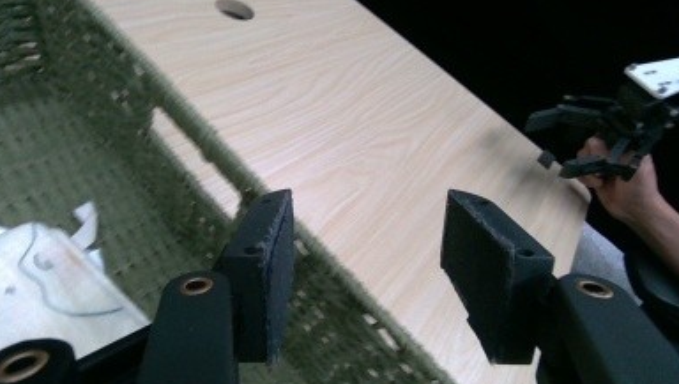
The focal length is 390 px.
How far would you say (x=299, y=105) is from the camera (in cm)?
42.9

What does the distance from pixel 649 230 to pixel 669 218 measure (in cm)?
2.5

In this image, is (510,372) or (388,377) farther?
(510,372)

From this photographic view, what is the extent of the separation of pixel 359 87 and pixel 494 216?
1.441ft

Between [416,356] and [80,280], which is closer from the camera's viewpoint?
[416,356]

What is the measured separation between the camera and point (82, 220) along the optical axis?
24.7 centimetres

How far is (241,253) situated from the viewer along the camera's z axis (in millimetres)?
73

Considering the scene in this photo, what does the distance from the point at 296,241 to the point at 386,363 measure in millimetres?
71

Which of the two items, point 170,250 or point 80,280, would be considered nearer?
point 80,280

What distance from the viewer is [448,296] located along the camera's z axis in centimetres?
34.5

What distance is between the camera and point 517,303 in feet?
0.24

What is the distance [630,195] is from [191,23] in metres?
0.59

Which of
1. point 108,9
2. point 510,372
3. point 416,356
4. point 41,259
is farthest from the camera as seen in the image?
point 108,9

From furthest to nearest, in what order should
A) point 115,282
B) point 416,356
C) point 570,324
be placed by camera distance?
1. point 115,282
2. point 416,356
3. point 570,324

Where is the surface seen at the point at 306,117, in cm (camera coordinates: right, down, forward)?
(-3.6, -8.1, 42.2)

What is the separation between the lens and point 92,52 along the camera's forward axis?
23.4 cm

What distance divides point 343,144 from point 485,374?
0.835 feet

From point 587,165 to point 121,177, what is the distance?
45.9 cm

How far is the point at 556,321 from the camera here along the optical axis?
6.8 cm

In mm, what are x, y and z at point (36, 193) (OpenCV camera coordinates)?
(-202, 1, 252)

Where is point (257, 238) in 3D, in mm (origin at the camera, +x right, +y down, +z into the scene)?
(-17, 10, 79)

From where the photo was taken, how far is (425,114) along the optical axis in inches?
20.70

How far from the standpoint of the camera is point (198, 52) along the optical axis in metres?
0.42
